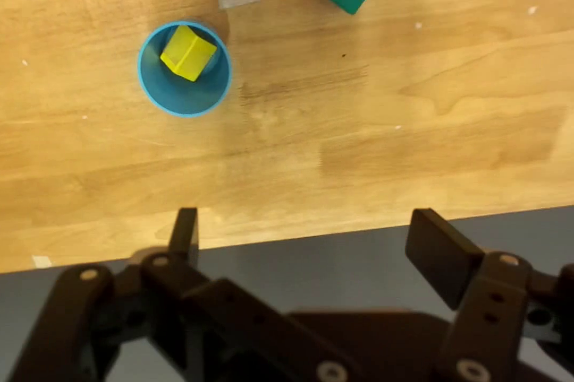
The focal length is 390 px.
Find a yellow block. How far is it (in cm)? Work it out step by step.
Position in the image: (188, 51)
Endpoints: (173, 73), (199, 36)
Apparent size = sqrt((199 - 173)^2 + (73 - 36)^2) = 45 px
Actual size ≈ 4.1 cm
Distance = focal length * actual size / apparent size = 390 * 4.1 / 45 = 35.5 cm
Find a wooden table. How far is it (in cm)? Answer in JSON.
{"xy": [288, 191], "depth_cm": 47.9}
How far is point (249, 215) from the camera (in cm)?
49.9
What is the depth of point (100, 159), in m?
0.460
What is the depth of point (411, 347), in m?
0.084
